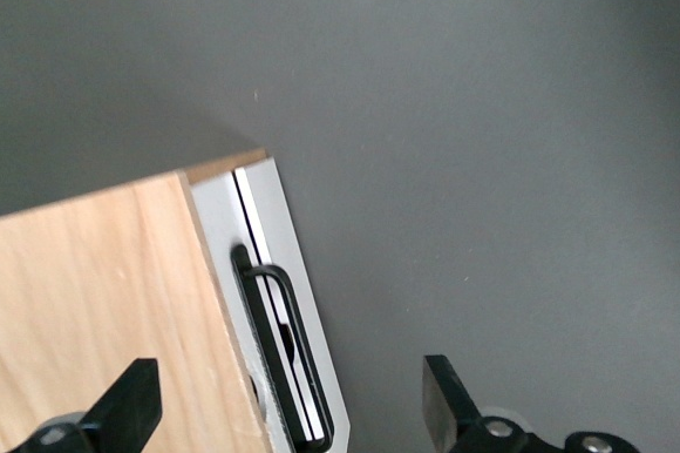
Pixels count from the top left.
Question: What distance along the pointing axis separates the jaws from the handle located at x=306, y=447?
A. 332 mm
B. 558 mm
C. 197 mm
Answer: C

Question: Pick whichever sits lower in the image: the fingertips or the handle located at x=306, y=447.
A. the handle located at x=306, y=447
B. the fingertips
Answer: A

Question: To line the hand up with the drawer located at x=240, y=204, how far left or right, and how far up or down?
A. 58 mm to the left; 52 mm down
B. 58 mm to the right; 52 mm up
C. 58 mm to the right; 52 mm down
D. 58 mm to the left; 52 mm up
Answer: D

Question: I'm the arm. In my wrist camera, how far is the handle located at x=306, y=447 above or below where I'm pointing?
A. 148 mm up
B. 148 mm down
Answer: B

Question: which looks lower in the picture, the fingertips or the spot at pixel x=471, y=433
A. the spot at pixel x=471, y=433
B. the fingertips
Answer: A

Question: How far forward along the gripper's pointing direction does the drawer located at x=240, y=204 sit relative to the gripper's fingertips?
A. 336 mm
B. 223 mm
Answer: B

